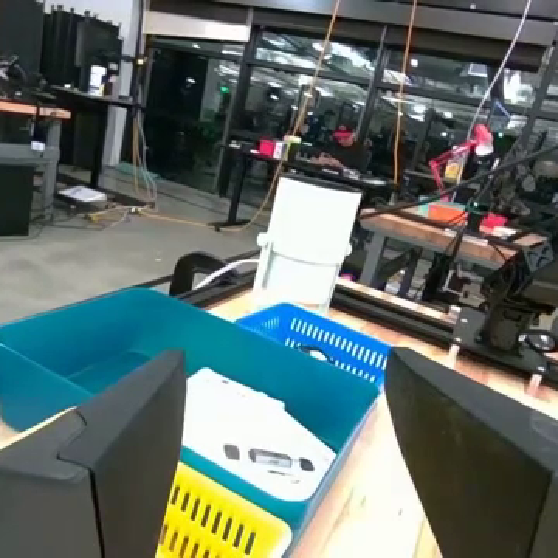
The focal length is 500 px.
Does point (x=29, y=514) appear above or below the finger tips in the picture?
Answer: Point (x=29, y=514) appears below the finger tips in the picture.
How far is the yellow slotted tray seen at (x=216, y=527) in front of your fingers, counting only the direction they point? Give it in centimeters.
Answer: 11.4 centimeters or so.
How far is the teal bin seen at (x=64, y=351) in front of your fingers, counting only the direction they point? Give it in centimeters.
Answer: 28.7 centimeters or so.
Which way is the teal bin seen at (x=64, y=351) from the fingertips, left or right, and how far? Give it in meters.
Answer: My estimate is 0.166 meters left.
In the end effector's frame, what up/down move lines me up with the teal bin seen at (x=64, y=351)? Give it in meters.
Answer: It's 0.145 meters down in the gripper's frame.
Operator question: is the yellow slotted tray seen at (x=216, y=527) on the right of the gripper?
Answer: no
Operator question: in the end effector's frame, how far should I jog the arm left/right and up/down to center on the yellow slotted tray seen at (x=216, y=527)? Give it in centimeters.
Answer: It's 2.6 centimeters left and 16.2 centimeters down.
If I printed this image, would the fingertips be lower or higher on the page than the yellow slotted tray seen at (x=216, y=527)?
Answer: In the image, the fingertips appear higher than the yellow slotted tray seen at (x=216, y=527).
